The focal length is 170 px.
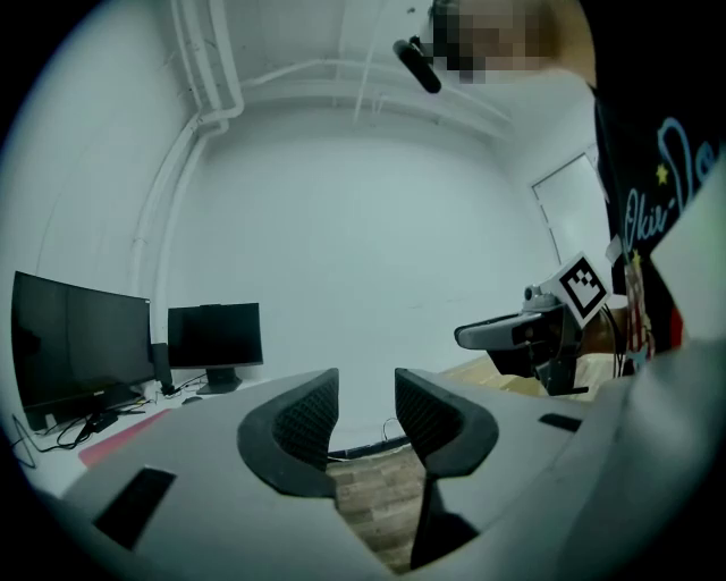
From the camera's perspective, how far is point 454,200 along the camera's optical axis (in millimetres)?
1539

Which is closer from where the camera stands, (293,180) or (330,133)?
(293,180)

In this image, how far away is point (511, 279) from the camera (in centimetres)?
157.8

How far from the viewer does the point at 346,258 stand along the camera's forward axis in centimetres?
116.6

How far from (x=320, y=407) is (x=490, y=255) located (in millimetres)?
2018

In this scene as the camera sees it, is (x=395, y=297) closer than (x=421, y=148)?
Yes

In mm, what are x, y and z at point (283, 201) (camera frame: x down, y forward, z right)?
(-657, 1120, -606)

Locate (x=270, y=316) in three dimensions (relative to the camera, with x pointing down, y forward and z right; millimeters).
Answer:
(162, 976, -582)

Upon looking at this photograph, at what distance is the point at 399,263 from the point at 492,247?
3.874 ft

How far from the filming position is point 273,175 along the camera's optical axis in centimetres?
113.7

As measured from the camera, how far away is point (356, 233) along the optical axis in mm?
1219

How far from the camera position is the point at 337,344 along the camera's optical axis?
105.1 cm

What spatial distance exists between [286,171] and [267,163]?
0.688ft

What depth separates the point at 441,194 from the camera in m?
1.512

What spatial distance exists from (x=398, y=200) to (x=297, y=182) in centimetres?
84.9

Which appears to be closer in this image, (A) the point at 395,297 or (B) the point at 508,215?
(A) the point at 395,297

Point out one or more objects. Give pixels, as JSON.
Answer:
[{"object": "pink strip", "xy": [112, 440]}]

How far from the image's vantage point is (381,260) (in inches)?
48.37
